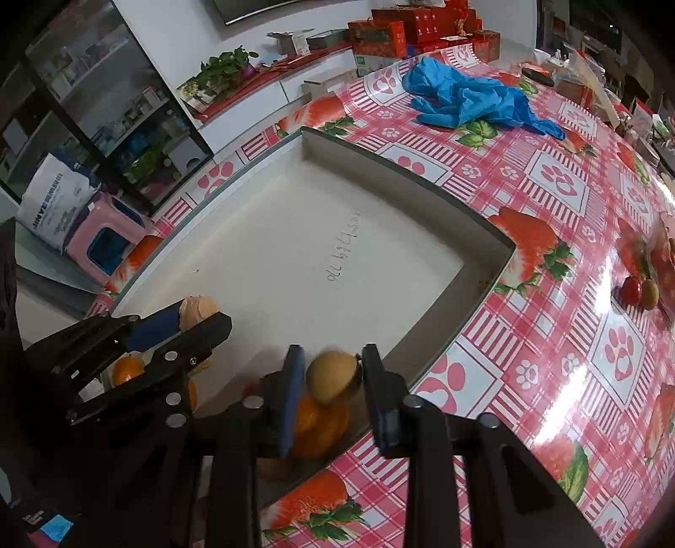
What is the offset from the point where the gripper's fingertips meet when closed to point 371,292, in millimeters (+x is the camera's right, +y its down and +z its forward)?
(25, -34, 37)

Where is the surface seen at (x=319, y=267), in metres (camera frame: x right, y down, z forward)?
(-0.008, -0.015, 0.182)

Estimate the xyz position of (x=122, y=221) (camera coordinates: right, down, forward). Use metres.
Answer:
(-0.856, -0.277, 0.788)

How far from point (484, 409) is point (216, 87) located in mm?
1711

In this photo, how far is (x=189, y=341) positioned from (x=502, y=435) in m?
0.139

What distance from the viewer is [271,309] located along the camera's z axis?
0.583 ft

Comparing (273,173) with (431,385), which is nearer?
(431,385)

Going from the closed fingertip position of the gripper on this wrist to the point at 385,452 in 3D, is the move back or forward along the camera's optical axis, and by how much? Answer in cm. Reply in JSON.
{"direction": "back", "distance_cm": 6.5}

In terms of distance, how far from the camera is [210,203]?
20.2cm

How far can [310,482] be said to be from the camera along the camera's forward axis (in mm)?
128

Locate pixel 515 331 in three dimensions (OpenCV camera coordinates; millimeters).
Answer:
(120, 28, 136)

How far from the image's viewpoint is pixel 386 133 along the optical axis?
0.237 metres

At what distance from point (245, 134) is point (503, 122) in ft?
4.692

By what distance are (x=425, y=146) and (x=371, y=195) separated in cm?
9.2

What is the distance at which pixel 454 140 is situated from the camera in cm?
21.4

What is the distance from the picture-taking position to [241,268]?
0.651 feet

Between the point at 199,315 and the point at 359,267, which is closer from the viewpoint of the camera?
the point at 199,315

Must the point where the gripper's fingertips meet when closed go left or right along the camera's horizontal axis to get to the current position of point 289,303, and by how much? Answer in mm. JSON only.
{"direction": "left", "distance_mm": 29}

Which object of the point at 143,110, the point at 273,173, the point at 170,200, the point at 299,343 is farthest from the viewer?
the point at 170,200

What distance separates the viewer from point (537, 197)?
16.7 centimetres

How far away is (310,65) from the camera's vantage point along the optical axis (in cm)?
113.4

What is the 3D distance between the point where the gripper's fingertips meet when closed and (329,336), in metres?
0.032

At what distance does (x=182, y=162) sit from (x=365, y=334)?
1.453m

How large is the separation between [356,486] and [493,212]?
0.723 feet

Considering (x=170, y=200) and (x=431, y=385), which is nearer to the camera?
(x=431, y=385)

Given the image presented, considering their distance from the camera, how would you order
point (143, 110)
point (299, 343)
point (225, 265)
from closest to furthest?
point (299, 343), point (225, 265), point (143, 110)

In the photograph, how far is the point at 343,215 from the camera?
19.6 centimetres
